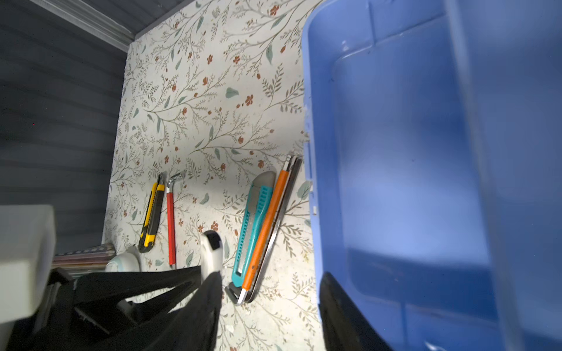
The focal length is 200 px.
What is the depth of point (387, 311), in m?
0.174
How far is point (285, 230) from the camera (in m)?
0.256
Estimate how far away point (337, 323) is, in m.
0.071
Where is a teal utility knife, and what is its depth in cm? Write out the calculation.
Location: (260, 193)
Edge pixels: (236, 286), (265, 172)
Size in pixels = sqrt((265 - 236)^2 + (286 - 172)^2) = 118 px
Physical size ≈ 15.7 cm
Depth = focal length * physical size / size in pixels = 200 * 15.7 / 118 = 26.6 cm
